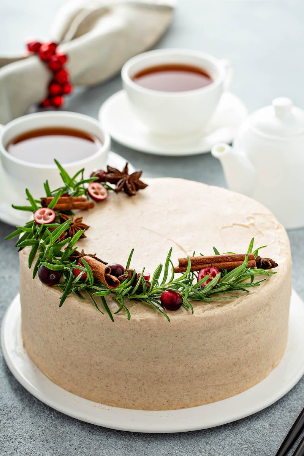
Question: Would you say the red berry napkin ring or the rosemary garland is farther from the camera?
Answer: the red berry napkin ring

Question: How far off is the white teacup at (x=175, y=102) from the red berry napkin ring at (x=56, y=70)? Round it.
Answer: 17 centimetres

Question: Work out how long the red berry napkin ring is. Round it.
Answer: 7 centimetres

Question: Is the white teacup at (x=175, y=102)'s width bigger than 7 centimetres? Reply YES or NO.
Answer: YES

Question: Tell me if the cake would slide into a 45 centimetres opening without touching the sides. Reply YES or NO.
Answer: YES

